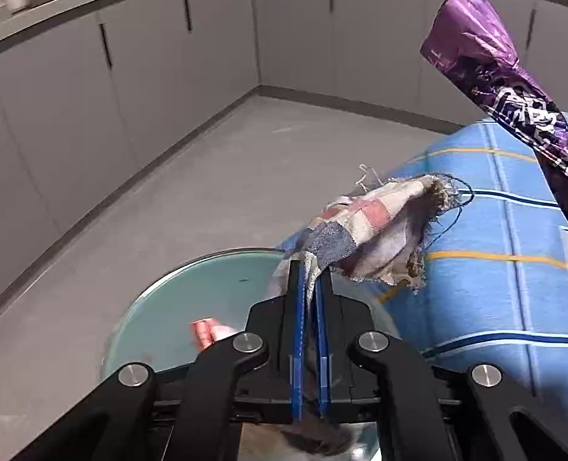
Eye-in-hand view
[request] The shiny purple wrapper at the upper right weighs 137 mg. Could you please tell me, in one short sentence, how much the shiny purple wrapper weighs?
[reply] The shiny purple wrapper weighs 137 mg.
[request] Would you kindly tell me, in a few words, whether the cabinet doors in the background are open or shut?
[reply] They are shut.
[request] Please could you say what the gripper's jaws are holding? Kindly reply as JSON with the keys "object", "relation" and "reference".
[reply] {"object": "frayed cloth scrap", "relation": "held between", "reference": "gripper jaws"}
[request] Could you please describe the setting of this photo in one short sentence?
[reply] It looks like a room with a plain grey floor and grey cabinets along the walls.
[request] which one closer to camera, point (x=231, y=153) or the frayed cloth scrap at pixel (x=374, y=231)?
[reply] the frayed cloth scrap at pixel (x=374, y=231)
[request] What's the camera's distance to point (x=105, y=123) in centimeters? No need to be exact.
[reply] 109 cm
